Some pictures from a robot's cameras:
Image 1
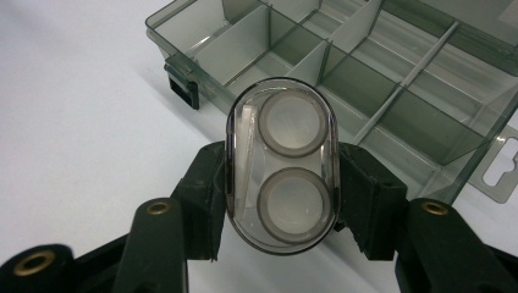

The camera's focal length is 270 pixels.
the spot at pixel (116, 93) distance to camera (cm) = 19.6
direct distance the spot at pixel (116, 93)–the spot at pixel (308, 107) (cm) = 16.8
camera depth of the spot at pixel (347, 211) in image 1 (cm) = 8.3
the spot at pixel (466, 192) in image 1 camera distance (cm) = 15.7
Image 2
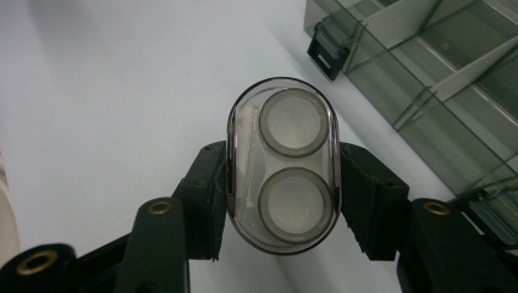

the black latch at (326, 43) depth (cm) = 15.5
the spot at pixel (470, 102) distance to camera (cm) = 16.1
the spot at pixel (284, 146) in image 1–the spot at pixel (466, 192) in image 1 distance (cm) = 14.2
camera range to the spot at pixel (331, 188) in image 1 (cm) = 8.3
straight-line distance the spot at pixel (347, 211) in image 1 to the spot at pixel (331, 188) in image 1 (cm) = 0.9
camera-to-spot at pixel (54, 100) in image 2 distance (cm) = 17.6
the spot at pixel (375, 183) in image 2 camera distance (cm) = 7.0
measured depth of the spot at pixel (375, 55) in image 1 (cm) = 20.1
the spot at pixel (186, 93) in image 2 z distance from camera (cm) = 17.3
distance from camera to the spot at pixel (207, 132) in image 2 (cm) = 16.1
